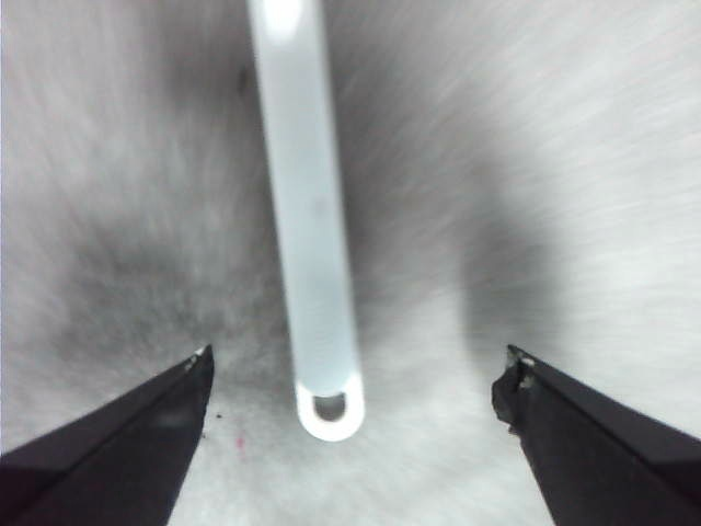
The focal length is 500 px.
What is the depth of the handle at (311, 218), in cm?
15.2
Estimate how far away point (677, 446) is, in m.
0.08
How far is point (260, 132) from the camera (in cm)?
15.7
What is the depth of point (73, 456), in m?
0.08
